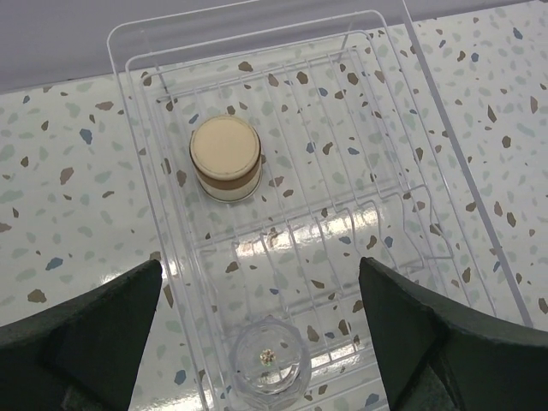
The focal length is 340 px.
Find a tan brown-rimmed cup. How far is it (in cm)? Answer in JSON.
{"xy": [225, 145], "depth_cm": 31.3}
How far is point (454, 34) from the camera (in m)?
0.495
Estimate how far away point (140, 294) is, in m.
0.123
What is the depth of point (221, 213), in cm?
40.7
